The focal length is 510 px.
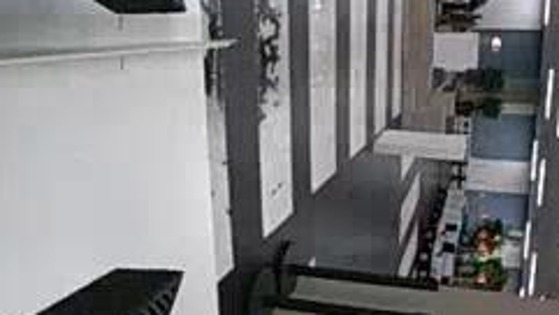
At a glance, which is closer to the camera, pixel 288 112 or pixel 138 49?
pixel 138 49

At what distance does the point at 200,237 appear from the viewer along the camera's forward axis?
25.51 inches

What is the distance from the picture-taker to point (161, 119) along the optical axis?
1.837 ft

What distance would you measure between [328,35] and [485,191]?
446.90 inches

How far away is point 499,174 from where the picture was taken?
42.798 feet

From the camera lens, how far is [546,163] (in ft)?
35.242

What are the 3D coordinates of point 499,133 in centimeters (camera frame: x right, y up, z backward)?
(597.2, 65.7, -1290.8)

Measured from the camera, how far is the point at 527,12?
39.415 ft

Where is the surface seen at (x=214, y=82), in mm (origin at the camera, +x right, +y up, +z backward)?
(-255, 310, -2114)

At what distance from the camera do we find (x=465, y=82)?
1306.9 cm

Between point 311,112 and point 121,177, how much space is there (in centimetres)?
274.4

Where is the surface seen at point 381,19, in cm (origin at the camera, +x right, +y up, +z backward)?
(101.5, 137.4, -486.4)

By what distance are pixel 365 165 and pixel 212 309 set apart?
410.2cm

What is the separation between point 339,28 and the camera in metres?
3.641

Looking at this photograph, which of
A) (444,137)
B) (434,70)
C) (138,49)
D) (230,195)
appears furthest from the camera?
(434,70)

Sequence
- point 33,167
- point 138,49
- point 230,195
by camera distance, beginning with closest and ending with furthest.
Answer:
1. point 33,167
2. point 138,49
3. point 230,195

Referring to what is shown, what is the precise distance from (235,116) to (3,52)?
6.254 feet

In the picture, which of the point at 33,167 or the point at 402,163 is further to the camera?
the point at 402,163

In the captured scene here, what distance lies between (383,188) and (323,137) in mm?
2413

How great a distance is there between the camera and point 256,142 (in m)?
2.521

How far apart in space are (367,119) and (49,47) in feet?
14.339

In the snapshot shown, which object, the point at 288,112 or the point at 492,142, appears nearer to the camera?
the point at 288,112

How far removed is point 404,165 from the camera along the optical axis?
23.224 ft
